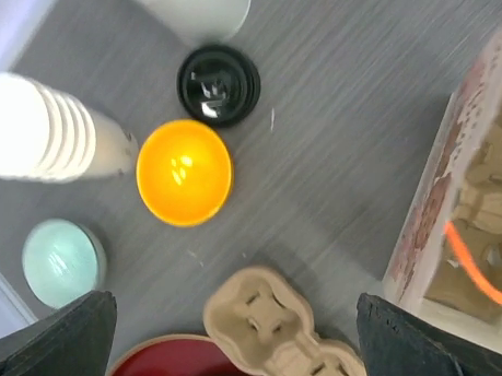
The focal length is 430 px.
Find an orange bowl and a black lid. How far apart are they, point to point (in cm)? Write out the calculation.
Orange bowl: pixel (184, 163), depth ≈ 49.4 cm
Black lid: pixel (218, 84), depth ≈ 45.8 cm
Difference across the image ≈ 8.8 cm
Depth difference = 49.4 - 45.8 = 3.6 cm
Distance = √(difference across the image² + depth difference²) = √(8.8² + 3.6²) = 9.5 cm
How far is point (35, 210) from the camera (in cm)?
59.6
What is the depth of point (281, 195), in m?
0.493
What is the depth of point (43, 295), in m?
0.537
